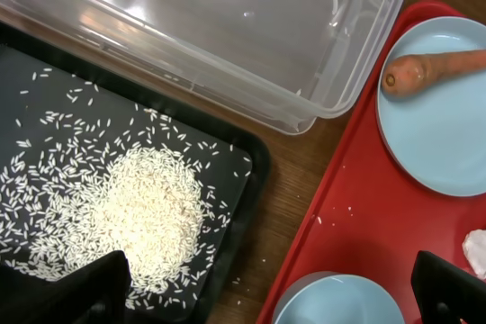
tcp to the pale blue plate at (457, 130) along the approach axis, how far
about 22.8 cm
whats the distance to the carrot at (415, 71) from the gripper fingers
about 24.8 cm
how far left or right do the fingers have to go to be in line with the pale blue plate at (457, 130)
20.1 cm to the right
Quick sanity check: is the black tray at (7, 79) closer than 52 cm to the end effector tips? Answer yes or no.
yes
